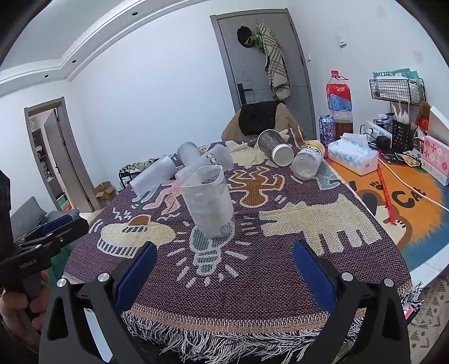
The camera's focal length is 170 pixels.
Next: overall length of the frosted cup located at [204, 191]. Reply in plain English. I'd guess 4 inches.
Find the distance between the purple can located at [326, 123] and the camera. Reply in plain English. About 19 inches.
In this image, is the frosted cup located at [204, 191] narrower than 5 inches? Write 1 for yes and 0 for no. 1
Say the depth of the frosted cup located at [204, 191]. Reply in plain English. 9 inches from the camera.
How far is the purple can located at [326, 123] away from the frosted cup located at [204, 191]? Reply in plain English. roughly 21 inches
